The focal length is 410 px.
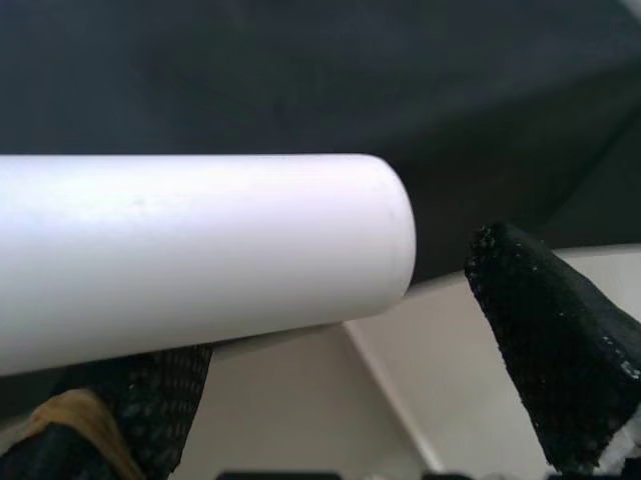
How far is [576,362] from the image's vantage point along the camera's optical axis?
0.206ft

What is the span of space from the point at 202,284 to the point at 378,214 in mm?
32

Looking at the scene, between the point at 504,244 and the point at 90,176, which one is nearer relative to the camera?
the point at 90,176

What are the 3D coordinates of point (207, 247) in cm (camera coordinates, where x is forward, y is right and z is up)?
(6.2, -1.8, -0.2)

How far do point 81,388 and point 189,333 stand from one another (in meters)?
0.018

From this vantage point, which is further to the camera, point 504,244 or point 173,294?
point 504,244

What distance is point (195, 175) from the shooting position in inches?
2.61

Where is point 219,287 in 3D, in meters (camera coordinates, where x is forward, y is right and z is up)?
(0.063, -0.016, -0.008)

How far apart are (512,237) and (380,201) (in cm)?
3.3

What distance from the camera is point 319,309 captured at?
0.072 m

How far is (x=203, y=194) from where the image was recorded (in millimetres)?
64

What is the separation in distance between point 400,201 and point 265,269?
0.094ft

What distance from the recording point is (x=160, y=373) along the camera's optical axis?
0.068 m

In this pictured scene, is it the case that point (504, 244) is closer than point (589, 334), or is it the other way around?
point (589, 334)

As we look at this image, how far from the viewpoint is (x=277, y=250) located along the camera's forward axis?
6.5 centimetres

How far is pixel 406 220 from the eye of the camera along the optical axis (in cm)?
7.5

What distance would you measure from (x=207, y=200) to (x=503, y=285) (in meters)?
0.060

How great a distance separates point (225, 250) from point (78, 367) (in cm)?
3.1

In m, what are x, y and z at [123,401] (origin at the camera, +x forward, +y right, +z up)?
(0.062, -0.031, -0.026)

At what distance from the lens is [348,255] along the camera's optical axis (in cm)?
6.9

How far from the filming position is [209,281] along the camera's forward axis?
6.2 cm
